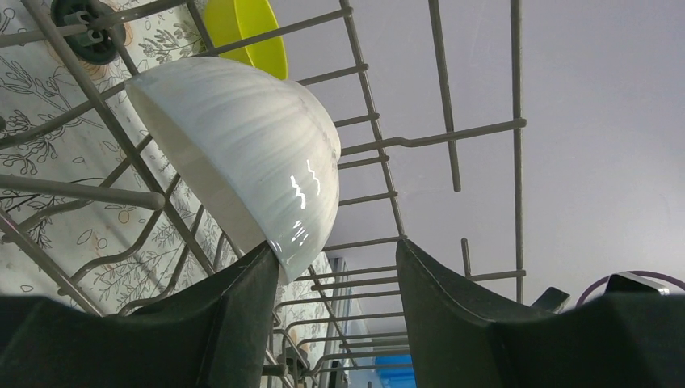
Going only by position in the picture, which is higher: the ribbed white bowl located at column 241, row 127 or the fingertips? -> The ribbed white bowl located at column 241, row 127
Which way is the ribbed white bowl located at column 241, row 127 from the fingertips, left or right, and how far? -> Left by 0.034 meters
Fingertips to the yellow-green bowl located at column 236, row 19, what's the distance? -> Roughly 0.243 meters
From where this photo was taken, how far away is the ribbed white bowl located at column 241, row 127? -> Roughly 0.121 meters
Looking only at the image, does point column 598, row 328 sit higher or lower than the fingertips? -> Lower
